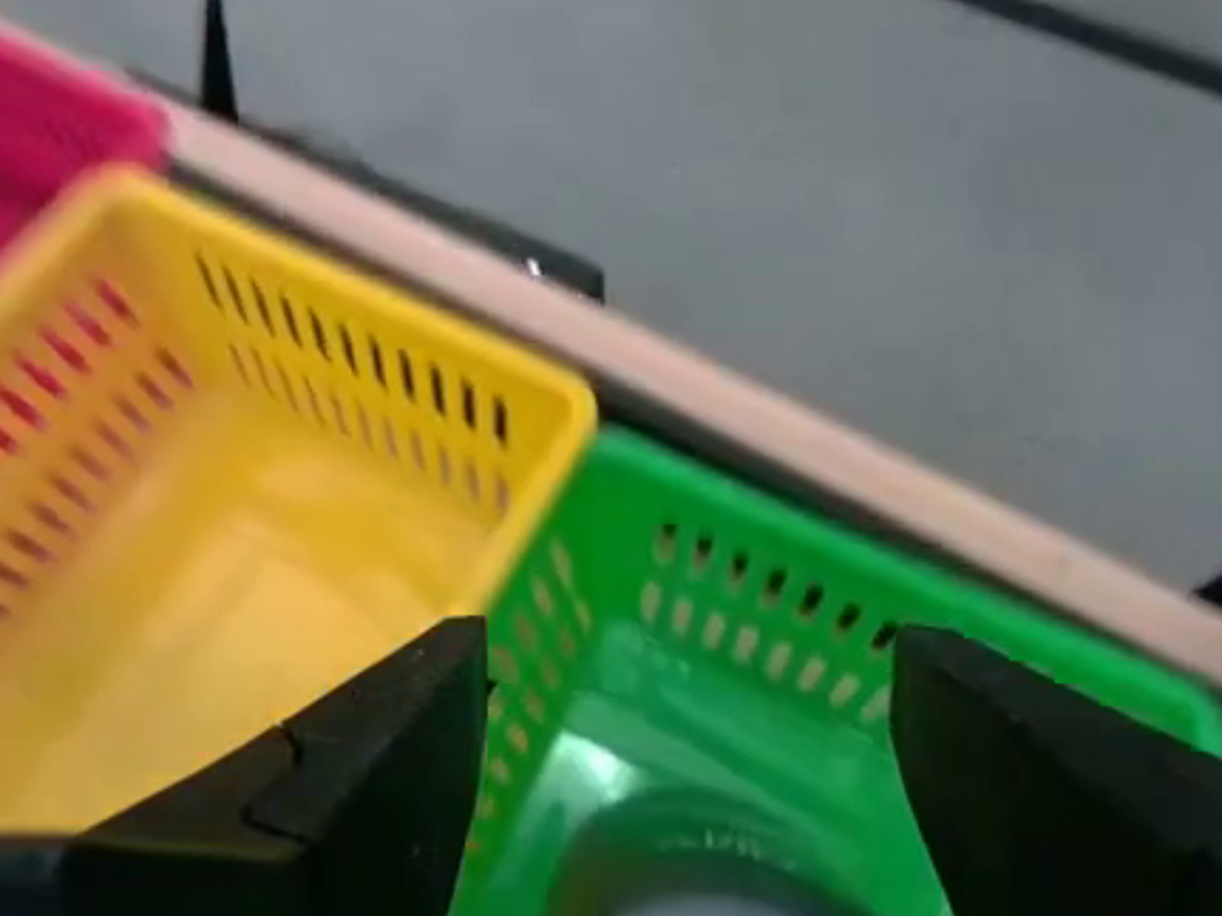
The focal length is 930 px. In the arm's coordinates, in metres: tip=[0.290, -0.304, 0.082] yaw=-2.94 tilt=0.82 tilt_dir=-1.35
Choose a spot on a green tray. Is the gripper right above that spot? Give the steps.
Green tray: at (829, 687)
Where the gripper would land: (661, 781)
Gap right in the image ≈ 0.033 m
Gap up in the image ≈ 0.016 m
Image right, in the arm's axes = (cos(yaw), sin(yaw)) = (cos(-2.94), sin(-2.94)) = (-0.980, -0.200)
Image up, in the arm's axes = (-sin(yaw), cos(yaw)) = (0.200, -0.980)
Move = gap right × image right + gap up × image up = 0.033 × (-0.980, -0.200) + 0.016 × (0.200, -0.980) = (-0.029, -0.022) m
Goal = tip + move = (0.290, -0.304) + (-0.029, -0.022) = (0.261, -0.326) m
Length of the move = √((-0.029)² + (-0.022)²) = 0.036 m
Lined up (within 0.02 m)? 0.036 ≥ 0.02, so no
